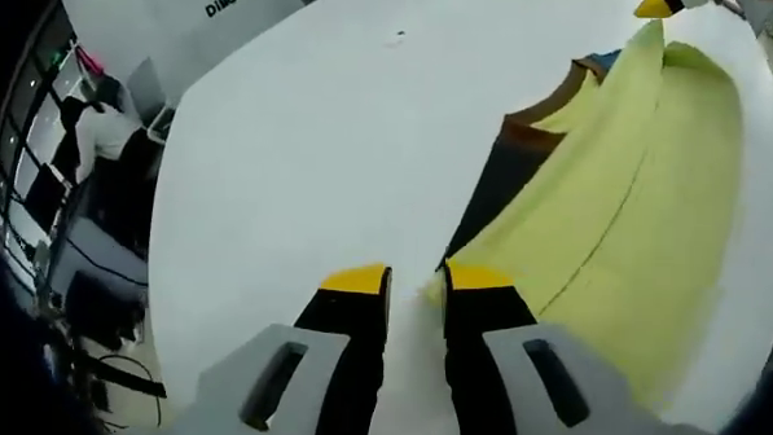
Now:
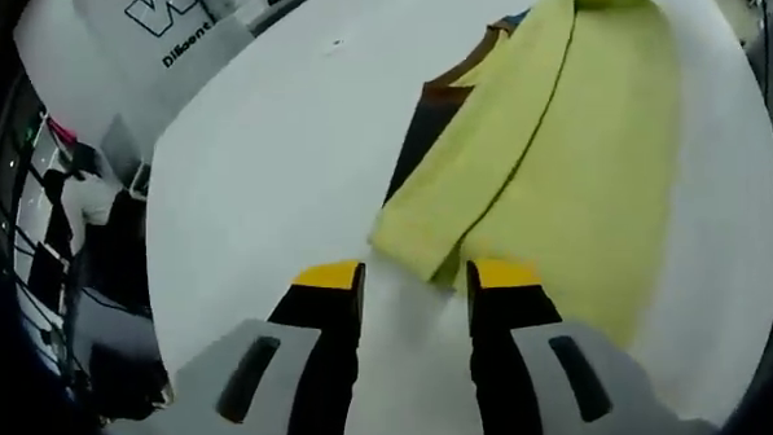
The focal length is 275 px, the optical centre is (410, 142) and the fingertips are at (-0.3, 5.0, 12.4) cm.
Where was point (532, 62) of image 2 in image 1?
[622, 117]
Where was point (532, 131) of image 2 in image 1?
[622, 198]
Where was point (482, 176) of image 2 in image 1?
[571, 240]
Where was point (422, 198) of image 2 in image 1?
[508, 252]
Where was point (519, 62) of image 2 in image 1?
[611, 114]
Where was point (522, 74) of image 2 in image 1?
[611, 134]
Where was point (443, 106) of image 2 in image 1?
[525, 148]
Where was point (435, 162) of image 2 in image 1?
[519, 214]
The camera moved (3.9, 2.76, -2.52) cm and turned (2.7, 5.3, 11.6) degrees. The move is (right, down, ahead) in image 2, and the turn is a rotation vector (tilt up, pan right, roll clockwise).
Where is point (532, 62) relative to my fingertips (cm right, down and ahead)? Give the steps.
Match in image 1: (622, 117)
Lens distortion: too large to triangulate
Depth by eye ≈ 20.5 cm
Right of the camera ≈ 10.1 cm
Down from the camera ≈ -6.6 cm
From the fingertips = (right, down, depth) − fingertips = (10.1, -6.6, 20.5) − (-0.3, 5.0, 12.4) = (10.4, -11.6, 8.1) cm
Between the fingers? no
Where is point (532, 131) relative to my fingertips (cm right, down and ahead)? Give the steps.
Match in image 1: (622, 198)
Lens distortion: too large to triangulate
Depth by eye ≈ 16.2 cm
Right of the camera ≈ 7.8 cm
Down from the camera ≈ -0.7 cm
From the fingertips = (right, down, depth) − fingertips = (7.8, -0.7, 16.2) − (-0.3, 5.0, 12.4) = (8.1, -5.7, 3.8) cm
Between the fingers? no
